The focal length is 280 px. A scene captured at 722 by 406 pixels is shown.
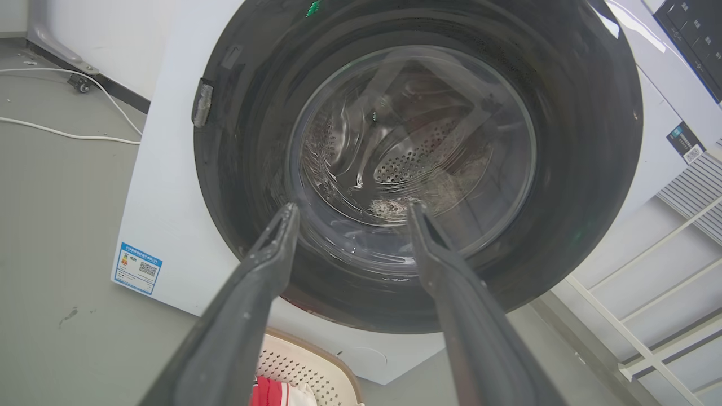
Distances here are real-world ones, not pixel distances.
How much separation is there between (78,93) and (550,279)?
1253 millimetres

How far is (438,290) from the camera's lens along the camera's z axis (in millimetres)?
80

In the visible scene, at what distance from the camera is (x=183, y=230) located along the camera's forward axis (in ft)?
1.391

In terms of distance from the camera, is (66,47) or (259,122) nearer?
(259,122)

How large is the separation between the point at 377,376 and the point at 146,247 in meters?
0.573

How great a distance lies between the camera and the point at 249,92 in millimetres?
295

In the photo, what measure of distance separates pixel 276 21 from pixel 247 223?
0.249 meters

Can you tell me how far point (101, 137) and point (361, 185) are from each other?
30.42 inches

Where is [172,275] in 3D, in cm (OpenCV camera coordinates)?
(-33.1, 14.4, 48.0)

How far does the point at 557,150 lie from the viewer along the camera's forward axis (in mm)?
313

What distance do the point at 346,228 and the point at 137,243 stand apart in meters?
0.348

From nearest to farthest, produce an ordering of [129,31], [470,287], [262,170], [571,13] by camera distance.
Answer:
[470,287] → [571,13] → [262,170] → [129,31]

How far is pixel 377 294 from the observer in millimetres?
438

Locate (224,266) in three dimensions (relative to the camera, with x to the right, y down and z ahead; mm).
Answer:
(-226, 120, 457)

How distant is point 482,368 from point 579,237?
0.389 metres

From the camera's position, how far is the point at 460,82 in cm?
32.0

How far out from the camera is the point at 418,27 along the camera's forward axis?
10.51 inches

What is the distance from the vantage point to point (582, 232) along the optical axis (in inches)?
13.57

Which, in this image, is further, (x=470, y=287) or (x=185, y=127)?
(x=185, y=127)

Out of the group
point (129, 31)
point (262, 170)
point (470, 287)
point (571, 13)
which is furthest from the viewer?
point (129, 31)

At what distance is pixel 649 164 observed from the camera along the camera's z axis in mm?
359

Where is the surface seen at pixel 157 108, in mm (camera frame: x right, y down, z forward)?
(-238, -101, 319)
